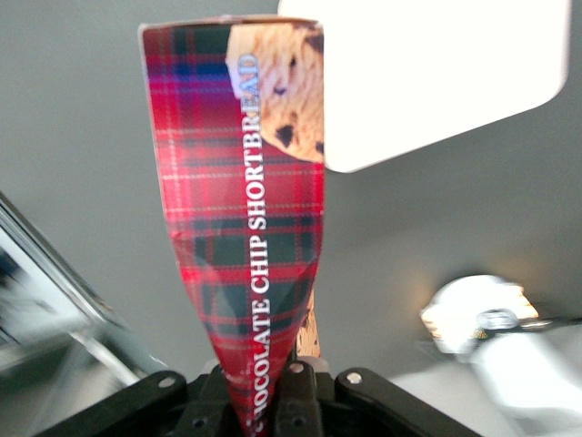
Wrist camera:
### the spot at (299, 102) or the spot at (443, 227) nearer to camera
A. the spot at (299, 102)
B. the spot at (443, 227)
A. the spot at (299, 102)

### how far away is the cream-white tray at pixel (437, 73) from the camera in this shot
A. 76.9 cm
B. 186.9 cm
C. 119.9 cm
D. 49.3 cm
D. 49.3 cm

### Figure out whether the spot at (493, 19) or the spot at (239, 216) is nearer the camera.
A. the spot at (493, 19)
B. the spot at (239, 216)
B. the spot at (239, 216)

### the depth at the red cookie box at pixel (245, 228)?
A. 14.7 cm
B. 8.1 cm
B. 8.1 cm

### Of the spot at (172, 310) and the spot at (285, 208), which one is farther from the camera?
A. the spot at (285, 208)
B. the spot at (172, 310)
B. the spot at (172, 310)

